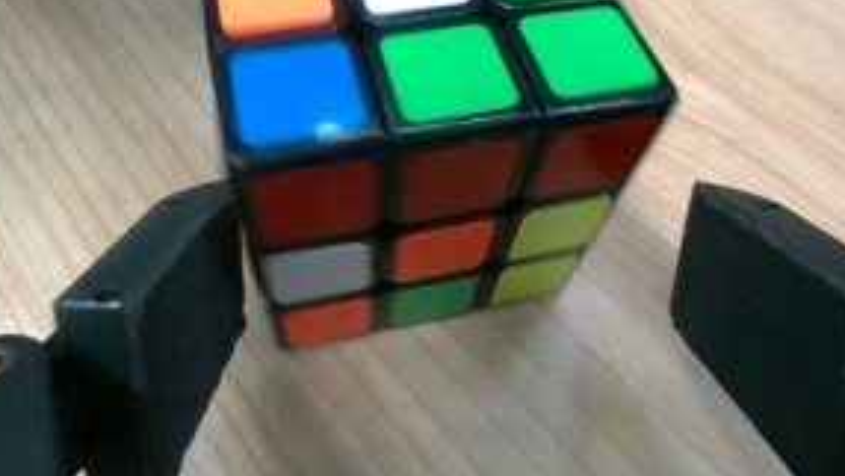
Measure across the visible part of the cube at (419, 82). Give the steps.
Actual size ≈ 4.6 cm
Opposite edges: (223, 124), (639, 37)
Size in pixels = √((639 − 223)² + (124 − 37)²) = 425 px
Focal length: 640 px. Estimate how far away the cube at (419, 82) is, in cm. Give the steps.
Distance from the camera = focal length × actual size / size in pixels = 640 × 4.6 / 425 = 6.9 cm
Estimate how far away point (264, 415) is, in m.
0.109
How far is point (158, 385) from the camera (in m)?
0.065
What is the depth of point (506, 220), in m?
0.092
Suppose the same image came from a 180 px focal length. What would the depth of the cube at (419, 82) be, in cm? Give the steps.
Distance from the camera = focal length × actual size / size in pixels = 180 × 4.6 / 425 = 1.9 cm
